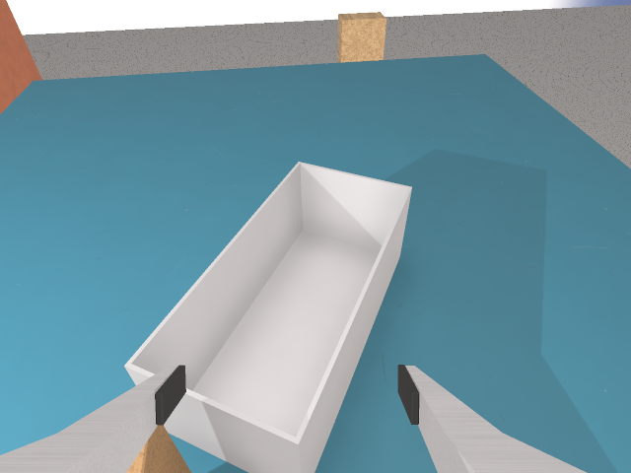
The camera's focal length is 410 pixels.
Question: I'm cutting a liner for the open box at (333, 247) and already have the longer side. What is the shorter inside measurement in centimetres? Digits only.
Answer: 10.3

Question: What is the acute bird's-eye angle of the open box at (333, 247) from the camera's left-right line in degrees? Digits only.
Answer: 67

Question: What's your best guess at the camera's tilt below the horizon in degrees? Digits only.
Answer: 42

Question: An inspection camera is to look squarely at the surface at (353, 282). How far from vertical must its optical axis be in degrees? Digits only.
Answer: 0

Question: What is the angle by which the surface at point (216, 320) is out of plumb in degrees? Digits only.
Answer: 0

